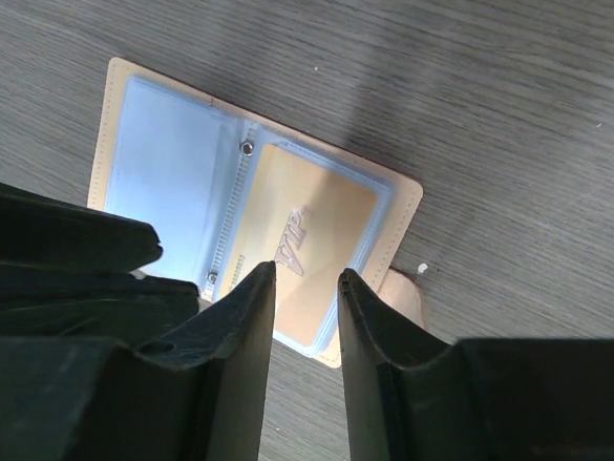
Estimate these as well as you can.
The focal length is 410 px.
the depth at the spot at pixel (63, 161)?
22.9 cm
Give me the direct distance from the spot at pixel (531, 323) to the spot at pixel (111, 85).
22.4 cm
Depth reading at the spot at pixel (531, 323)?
17.1 cm
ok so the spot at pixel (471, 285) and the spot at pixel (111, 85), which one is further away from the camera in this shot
the spot at pixel (111, 85)
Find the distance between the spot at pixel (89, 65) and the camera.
20.3 cm
